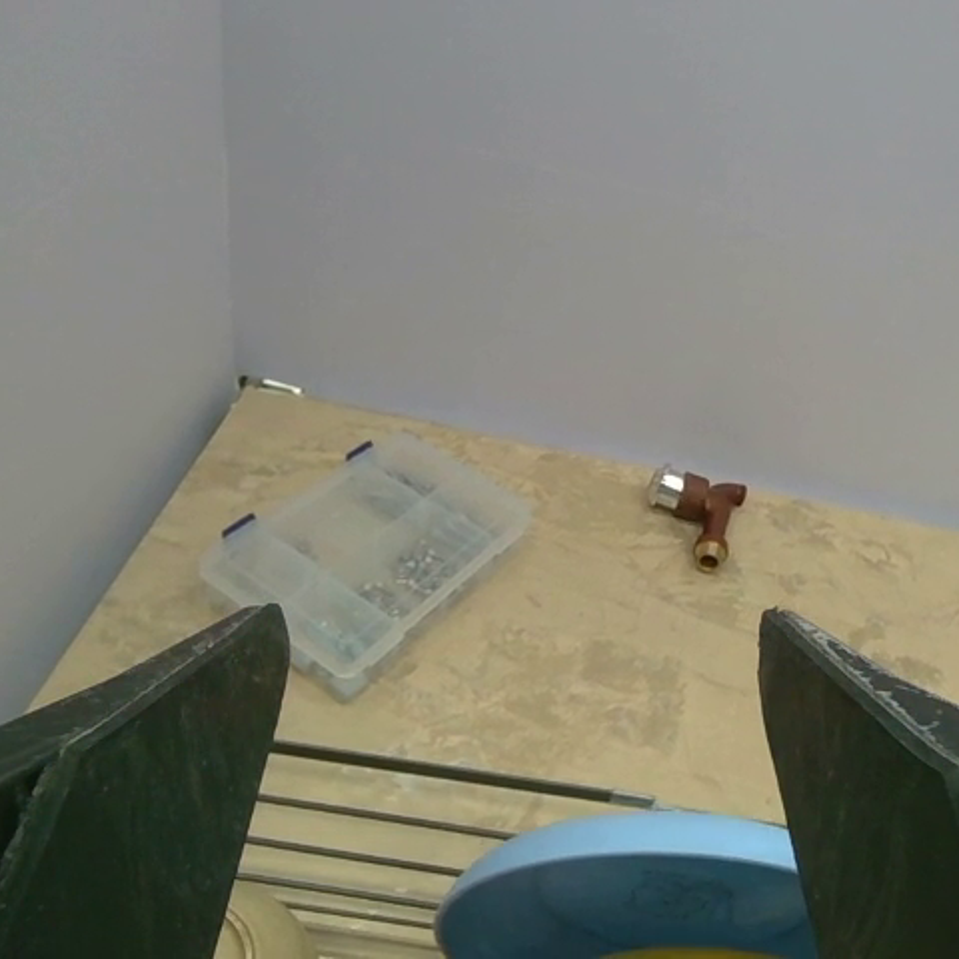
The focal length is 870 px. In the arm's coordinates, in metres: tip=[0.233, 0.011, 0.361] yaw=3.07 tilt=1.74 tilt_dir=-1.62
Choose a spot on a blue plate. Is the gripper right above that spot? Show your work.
Blue plate: pixel (584, 880)
Going straight down, the gripper lands: below the picture
Offset right in the picture ≈ 0.050 m
Offset up in the picture ≈ 0.052 m
Picture right, in the arm's axes = (cos(yaw), sin(yaw)) = (cos(3.07), sin(3.07)) = (-0.997, 0.072)
Picture up, in the arm's axes = (-sin(yaw), cos(yaw)) = (-0.072, -0.997)
Move = offset right · picture right + offset up · picture up = 0.050 · (-0.997, 0.072) + 0.052 · (-0.072, -0.997) = (-0.054, -0.048) m
Target = tip + move = (0.233, 0.011) + (-0.054, -0.048) = (0.179, -0.037) m
Distance to move = √((-0.054)² + (-0.048)²) = 0.072 m
Lined up (within 0.02 m)? 0.072 ≥ 0.02, so no
